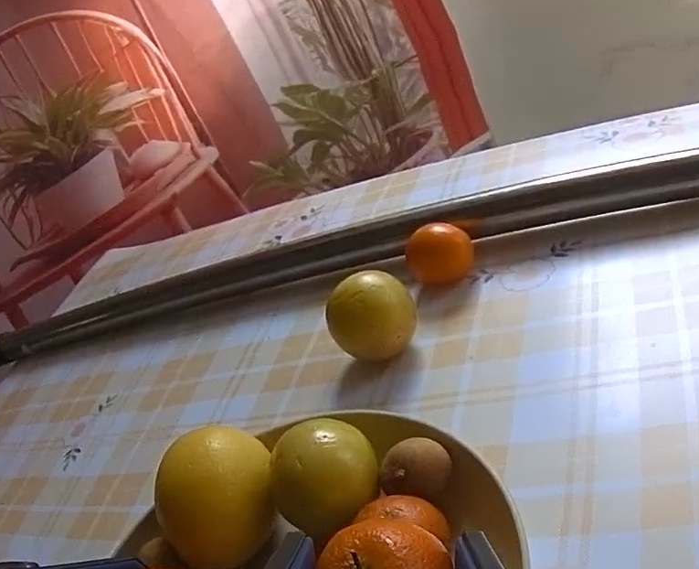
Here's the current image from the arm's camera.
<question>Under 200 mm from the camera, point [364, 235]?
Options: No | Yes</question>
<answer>No</answer>
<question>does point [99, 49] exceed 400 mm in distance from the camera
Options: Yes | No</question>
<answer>Yes</answer>
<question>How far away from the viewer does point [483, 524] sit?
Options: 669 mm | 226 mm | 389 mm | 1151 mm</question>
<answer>226 mm</answer>
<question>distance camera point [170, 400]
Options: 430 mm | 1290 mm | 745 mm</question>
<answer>430 mm</answer>
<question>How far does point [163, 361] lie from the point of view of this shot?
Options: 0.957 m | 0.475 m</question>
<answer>0.475 m</answer>
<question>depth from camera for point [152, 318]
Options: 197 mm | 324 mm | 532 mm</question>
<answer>532 mm</answer>
